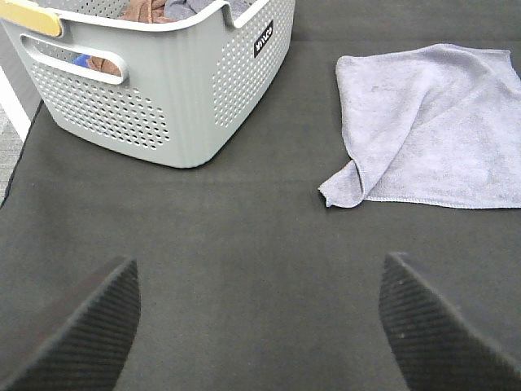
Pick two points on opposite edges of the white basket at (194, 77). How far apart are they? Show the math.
Actual span ≈ 29.4 cm
Edges: (34, 83), (269, 83)
Apparent span = 269 − 34 = 235 px
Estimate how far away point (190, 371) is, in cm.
34.0
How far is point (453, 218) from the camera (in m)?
0.448
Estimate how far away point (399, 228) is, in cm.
43.9
